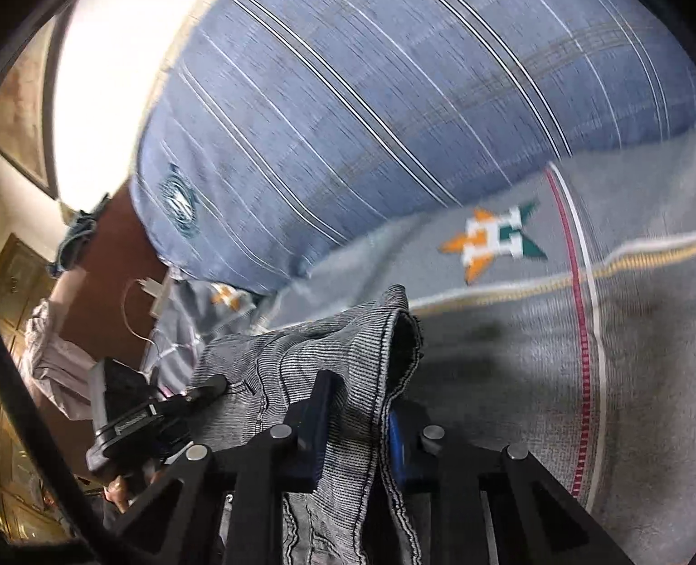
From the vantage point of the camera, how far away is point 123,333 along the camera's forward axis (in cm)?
54.3

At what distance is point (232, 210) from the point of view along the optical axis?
0.43 m

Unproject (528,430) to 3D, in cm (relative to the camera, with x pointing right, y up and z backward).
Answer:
(9.5, -7.6, -10.8)

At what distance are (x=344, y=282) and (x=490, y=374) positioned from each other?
0.21 m

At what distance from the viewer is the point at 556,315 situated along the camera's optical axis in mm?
127

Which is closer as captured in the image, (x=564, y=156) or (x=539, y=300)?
(x=539, y=300)

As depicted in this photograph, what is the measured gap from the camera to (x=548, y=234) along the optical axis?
15.9cm

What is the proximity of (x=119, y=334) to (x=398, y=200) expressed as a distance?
0.72 m

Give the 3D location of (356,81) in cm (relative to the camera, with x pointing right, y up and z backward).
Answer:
(0.8, 21.4, -24.1)

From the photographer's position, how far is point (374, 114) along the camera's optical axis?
0.26 meters

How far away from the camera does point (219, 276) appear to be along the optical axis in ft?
1.82

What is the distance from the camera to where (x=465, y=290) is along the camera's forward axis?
186 mm

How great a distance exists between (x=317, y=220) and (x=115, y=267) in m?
0.61

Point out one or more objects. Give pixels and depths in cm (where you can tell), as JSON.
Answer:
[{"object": "brown headboard", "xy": [103, 284]}, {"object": "pants", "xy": [303, 349]}, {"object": "bedsheet", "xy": [520, 349], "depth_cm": 13.5}]

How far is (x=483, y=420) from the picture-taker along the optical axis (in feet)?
0.42

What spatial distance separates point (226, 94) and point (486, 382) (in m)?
0.43

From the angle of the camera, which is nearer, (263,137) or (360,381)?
(360,381)

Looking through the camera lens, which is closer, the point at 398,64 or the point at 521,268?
the point at 521,268
